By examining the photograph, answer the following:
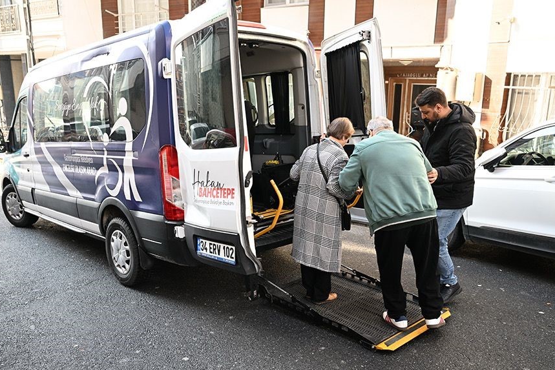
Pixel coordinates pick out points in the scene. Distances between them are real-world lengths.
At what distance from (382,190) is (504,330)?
1.60 metres

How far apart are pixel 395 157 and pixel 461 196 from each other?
2.99 ft

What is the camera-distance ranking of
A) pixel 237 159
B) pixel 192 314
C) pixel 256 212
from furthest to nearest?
pixel 256 212, pixel 192 314, pixel 237 159

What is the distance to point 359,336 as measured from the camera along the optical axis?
3.45m

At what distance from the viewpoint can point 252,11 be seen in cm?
1196

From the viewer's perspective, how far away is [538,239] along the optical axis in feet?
15.1

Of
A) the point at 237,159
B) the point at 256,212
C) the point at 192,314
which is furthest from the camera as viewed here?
the point at 256,212

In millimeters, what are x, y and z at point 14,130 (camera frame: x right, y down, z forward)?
(-3781, -790, 6404)

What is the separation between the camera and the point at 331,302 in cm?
400

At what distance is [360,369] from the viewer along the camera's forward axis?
3.14 metres

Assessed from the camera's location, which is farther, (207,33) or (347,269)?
(347,269)

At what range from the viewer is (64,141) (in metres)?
5.17

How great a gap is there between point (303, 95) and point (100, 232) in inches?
105

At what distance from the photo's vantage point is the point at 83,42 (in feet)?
48.5

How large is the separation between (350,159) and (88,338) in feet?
8.19

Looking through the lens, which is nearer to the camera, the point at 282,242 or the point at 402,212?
the point at 402,212

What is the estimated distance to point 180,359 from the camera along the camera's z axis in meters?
3.26

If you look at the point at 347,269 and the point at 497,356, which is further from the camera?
the point at 347,269

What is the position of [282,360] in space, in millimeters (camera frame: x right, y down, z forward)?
(37, 1269, 3250)

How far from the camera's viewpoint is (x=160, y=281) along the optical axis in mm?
4659

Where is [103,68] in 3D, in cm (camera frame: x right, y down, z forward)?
(-173, -115, 446)

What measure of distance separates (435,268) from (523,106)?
22.8 feet

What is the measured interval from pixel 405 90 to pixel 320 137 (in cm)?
756
